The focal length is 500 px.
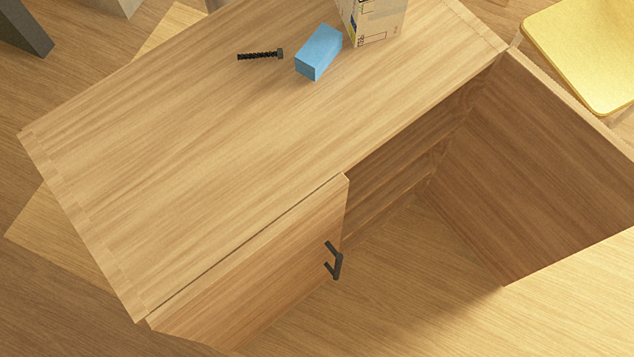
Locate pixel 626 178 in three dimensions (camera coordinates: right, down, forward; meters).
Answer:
(0.357, 0.000, 0.575)

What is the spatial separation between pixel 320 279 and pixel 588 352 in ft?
1.843

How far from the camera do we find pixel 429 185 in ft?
3.385

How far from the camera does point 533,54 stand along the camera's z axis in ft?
7.324

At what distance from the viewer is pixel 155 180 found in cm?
54.7

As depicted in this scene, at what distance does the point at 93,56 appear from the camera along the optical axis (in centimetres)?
223.8

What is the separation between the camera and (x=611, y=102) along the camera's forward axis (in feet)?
5.307

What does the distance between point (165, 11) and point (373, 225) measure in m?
1.736

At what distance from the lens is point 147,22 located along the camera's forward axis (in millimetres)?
2306

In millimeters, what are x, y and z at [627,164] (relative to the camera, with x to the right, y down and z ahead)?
(349, -15, 561)

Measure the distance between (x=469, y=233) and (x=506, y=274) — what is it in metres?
0.107

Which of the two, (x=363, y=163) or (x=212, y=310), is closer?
(x=212, y=310)

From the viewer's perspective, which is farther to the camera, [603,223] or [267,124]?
[603,223]

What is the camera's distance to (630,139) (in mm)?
2078

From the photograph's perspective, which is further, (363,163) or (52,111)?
(363,163)

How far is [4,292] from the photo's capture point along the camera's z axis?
1.856 m

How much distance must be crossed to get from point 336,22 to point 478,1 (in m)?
1.972
